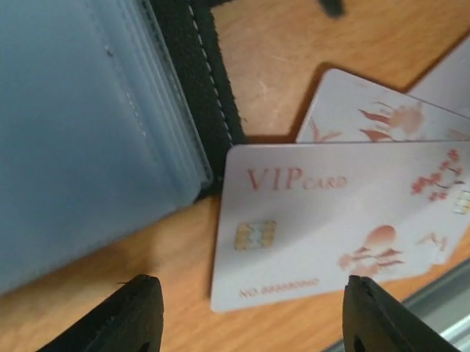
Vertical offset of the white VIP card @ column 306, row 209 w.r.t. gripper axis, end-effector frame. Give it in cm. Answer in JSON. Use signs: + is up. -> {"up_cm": 1.0}
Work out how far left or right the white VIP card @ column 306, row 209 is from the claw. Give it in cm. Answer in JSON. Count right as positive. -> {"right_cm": 1.6}
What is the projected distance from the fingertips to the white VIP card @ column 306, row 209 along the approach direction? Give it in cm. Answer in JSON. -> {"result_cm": 2.5}
